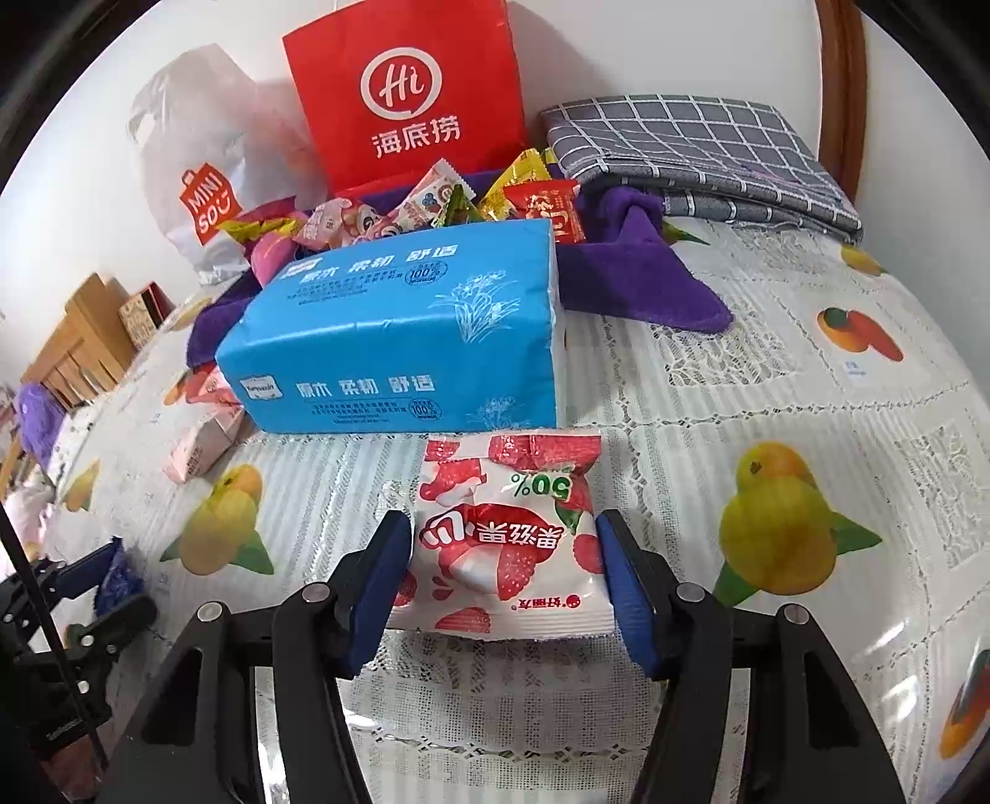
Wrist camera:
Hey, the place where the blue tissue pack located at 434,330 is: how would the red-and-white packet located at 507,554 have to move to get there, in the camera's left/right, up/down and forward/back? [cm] Left: 2.4 cm / up: 6.7 cm / forward: 1.9 cm
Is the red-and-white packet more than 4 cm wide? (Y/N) Y
